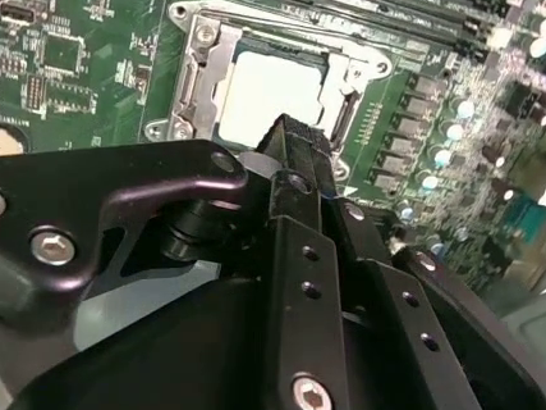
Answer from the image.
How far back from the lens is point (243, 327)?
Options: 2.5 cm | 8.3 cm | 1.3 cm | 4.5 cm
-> 8.3 cm
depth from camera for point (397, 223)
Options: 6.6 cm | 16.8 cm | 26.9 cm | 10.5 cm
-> 26.9 cm
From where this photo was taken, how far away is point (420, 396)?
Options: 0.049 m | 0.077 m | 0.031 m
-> 0.077 m
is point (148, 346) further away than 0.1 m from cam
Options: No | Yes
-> No
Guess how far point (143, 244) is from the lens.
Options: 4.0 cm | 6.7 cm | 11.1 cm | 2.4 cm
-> 11.1 cm
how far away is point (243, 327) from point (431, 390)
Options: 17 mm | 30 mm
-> 30 mm
